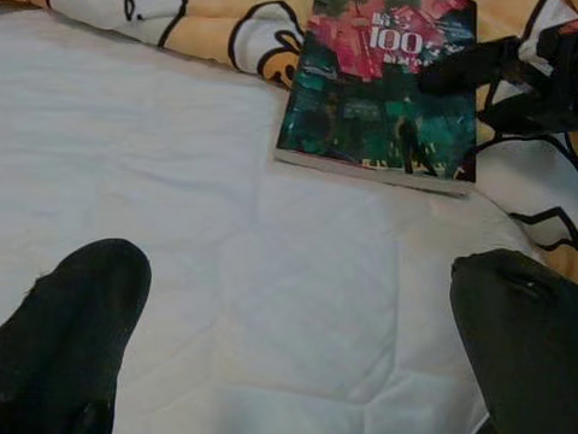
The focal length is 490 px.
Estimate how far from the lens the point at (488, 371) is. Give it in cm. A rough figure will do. About 9 cm from the camera.
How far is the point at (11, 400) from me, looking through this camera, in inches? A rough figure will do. I'd estimate 2 in.
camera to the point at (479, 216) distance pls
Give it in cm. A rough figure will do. I'd estimate 36 cm.
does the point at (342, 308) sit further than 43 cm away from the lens nope
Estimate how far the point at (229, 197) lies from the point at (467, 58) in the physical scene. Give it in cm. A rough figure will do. Around 19 cm.
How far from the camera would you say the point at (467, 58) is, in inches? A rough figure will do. Looks like 14 in.
